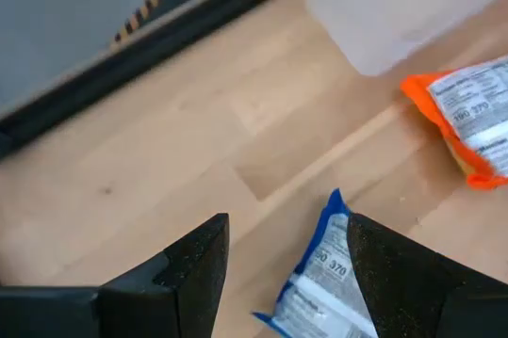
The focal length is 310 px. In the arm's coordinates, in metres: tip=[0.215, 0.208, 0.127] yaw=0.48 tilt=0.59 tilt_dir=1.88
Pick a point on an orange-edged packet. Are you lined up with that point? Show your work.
Orange-edged packet: at (487, 112)
Going straight down, the gripper lands at: (252, 234)
Error right in the image ≈ 0.185 m
Error up in the image ≈ 0.093 m
Image right, in the arm's axes = (cos(yaw), sin(yaw)) = (cos(0.48), sin(0.48)) = (0.887, 0.462)
Image up, in the arm's axes = (-sin(yaw), cos(yaw)) = (-0.462, 0.887)
Move = error right × image right + error up × image up = 0.185 × (0.887, 0.462) + 0.093 × (-0.462, 0.887) = (0.121, 0.168) m
Target = tip + move = (0.215, 0.208) + (0.121, 0.168) = (0.336, 0.376) m
Distance to move = √(0.121² + 0.168²) = 0.207 m
Lined up (within 0.02 m)? 0.207 ≥ 0.02, so no
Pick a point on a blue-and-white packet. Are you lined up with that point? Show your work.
Blue-and-white packet: at (327, 281)
Going straight down, the gripper lands at: (252, 234)
Error right in the image ≈ 0.055 m
Error up in the image ≈ -0.035 m
Image right, in the arm's axes = (cos(yaw), sin(yaw)) = (cos(0.48), sin(0.48)) = (0.887, 0.462)
Image up, in the arm's axes = (-sin(yaw), cos(yaw)) = (-0.462, 0.887)
Move = error right × image right + error up × image up = 0.055 × (0.887, 0.462) + (-0.035) × (-0.462, 0.887) = (0.065, -0.006) m
Target = tip + move = (0.215, 0.208) + (0.065, -0.006) = (0.280, 0.202) m
Distance to move = √(0.065² + (-0.006)²) = 0.065 m
Lined up (within 0.02 m)? 0.065 ≥ 0.02, so no
